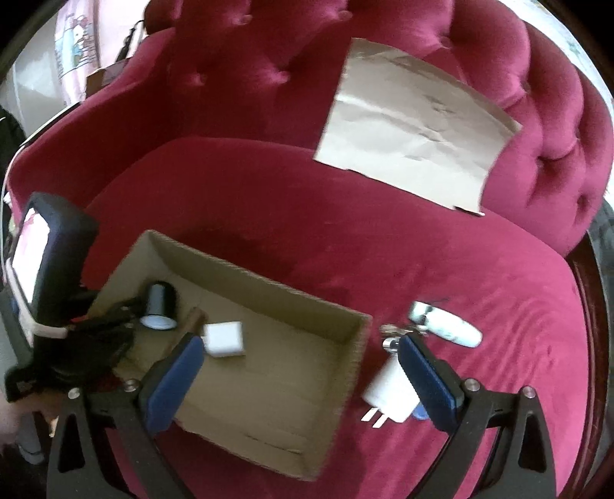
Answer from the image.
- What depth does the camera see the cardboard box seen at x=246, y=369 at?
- 19.0 cm
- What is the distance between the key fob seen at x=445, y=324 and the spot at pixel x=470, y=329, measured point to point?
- 3.4 cm
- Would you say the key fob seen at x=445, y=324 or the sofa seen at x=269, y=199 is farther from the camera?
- the sofa
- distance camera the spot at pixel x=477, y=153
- 29.6 cm
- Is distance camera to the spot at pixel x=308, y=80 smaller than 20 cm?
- no
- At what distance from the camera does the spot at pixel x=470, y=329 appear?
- 19.4 cm
